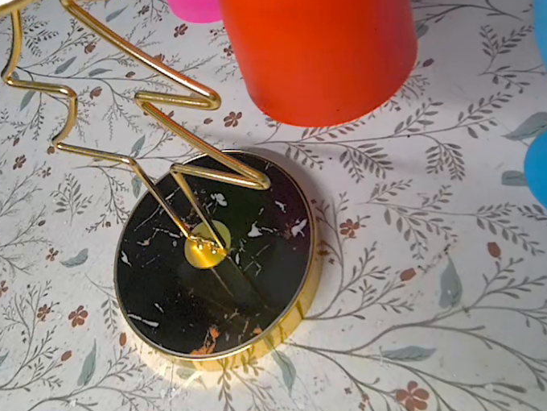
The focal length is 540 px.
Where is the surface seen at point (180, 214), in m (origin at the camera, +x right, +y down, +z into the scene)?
(-0.074, 0.006, 0.409)

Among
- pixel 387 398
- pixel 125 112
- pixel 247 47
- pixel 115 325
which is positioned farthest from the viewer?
pixel 125 112

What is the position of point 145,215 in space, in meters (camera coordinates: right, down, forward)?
(-0.103, 0.007, 0.415)

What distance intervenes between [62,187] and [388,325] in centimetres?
31.1

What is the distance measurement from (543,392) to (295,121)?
18.6 centimetres

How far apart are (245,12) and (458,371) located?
8.77 inches

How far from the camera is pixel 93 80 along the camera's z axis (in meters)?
0.553

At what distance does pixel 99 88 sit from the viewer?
54.3 centimetres

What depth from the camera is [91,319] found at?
411mm

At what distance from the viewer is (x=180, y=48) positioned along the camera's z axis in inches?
21.05

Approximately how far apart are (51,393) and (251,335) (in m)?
0.164

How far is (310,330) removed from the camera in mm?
365

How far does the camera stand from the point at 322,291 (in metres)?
0.375

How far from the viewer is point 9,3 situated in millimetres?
94

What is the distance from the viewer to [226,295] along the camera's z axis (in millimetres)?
368

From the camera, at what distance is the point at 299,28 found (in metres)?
0.220

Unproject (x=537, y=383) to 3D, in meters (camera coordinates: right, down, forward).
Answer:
(0.131, 0.084, 0.322)

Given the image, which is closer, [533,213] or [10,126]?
[533,213]

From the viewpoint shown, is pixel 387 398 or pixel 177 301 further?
pixel 177 301

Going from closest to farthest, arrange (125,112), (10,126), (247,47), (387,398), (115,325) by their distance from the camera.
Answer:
(247,47) < (387,398) < (115,325) < (125,112) < (10,126)

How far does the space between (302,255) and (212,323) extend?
7.2cm

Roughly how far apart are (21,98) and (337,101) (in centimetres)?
46.2

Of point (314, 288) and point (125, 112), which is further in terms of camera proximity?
point (125, 112)
